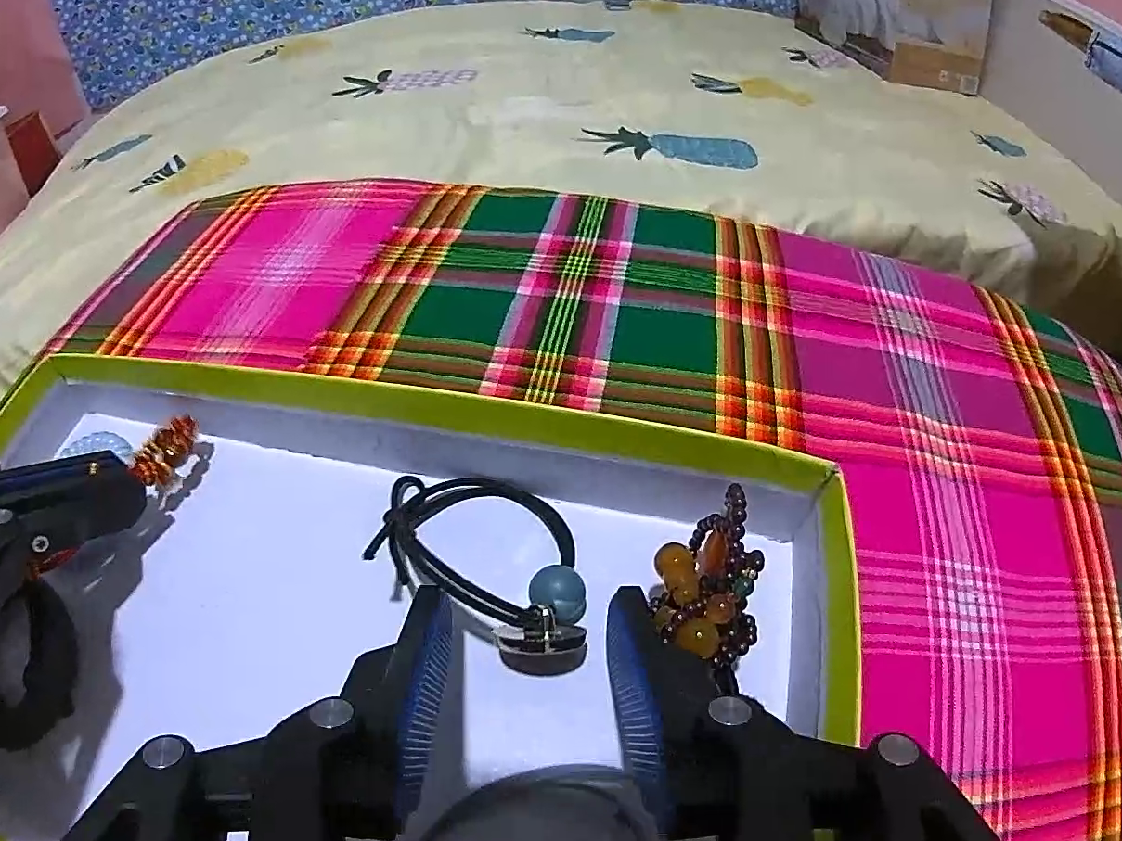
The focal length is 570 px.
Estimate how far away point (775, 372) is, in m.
0.183
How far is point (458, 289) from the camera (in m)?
0.215
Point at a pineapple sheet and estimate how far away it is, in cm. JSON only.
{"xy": [530, 117], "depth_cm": 52.2}
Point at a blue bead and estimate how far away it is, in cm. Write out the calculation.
Position in the image: (556, 589)
Edges: (538, 572), (583, 617)
Size in pixels = sqrt((583 - 538)**2 + (617 - 572)**2) = 64 px
True size ~ 1.5 cm
Depth = focal length * true size / size in pixels = 570 * 1.5 / 64 = 13.4 cm
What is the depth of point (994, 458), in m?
0.155
